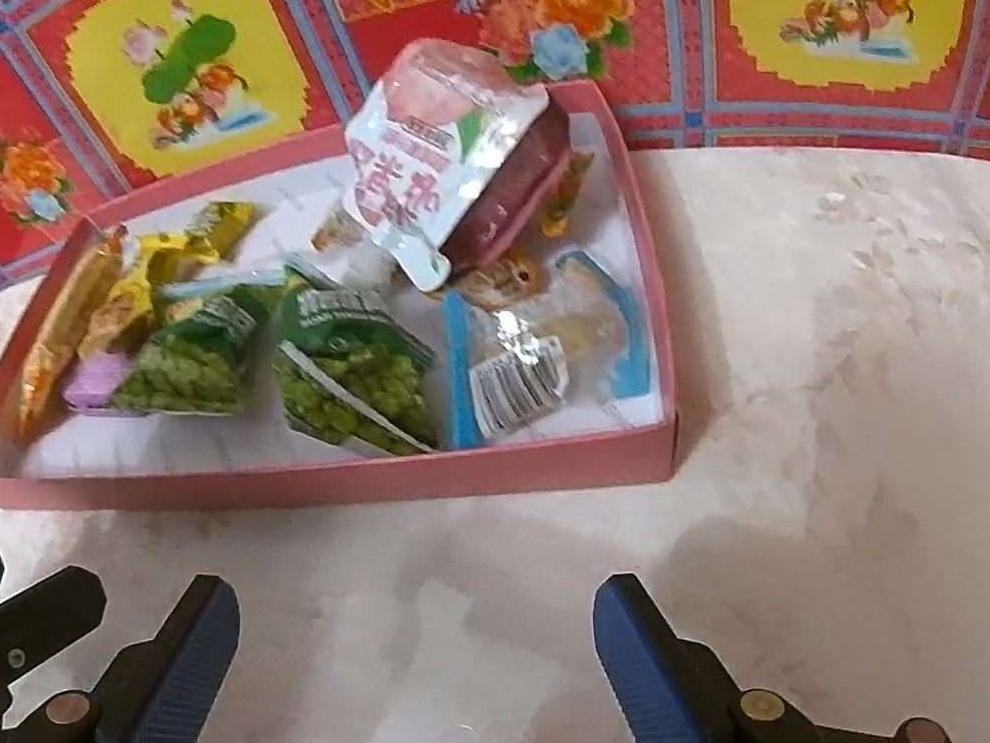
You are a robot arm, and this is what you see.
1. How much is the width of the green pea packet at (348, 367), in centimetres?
4.3 centimetres.
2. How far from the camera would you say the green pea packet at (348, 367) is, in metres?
0.165 metres.
